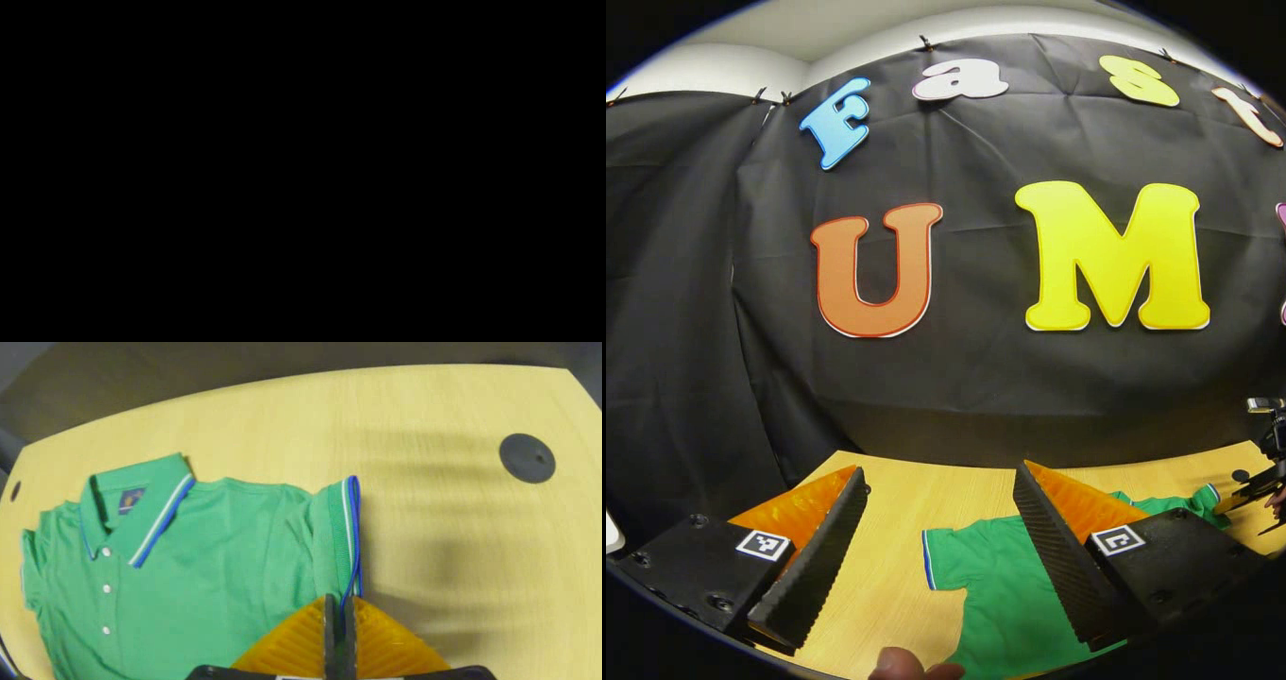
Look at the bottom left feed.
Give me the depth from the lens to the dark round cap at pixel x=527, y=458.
That's 18.2 centimeters.
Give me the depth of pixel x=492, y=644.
That's 13.6 centimeters.
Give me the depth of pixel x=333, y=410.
That's 25.5 centimeters.
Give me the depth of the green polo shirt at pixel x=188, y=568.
That's 20.8 centimeters.
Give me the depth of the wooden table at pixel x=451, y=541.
That's 17.6 centimeters.
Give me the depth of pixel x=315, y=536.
That's 18.6 centimeters.
